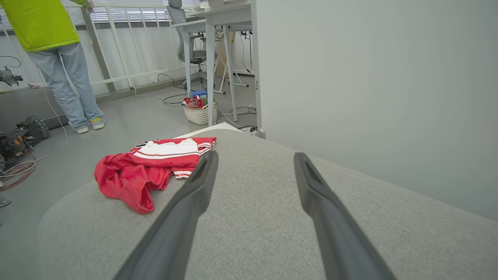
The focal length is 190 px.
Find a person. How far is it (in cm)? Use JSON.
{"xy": [58, 58], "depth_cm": 132.3}
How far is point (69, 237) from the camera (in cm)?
30.9
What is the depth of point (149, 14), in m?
2.62
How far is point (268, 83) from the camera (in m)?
0.74
